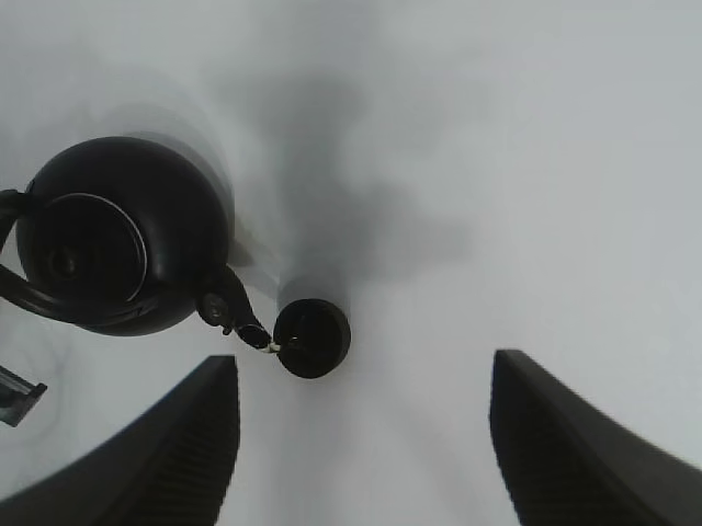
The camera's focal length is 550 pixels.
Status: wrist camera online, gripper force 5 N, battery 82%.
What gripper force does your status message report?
5 N
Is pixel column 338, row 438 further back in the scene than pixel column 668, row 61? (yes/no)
Yes.
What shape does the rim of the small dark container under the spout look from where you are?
Its rim looks round, like a circle.
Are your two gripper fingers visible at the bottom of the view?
Yes, both gripper fingers can be seen along the bottom edge.
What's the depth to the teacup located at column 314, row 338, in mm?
365
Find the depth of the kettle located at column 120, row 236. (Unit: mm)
311
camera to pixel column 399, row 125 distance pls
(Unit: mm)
369
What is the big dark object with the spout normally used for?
Heating and pouring water
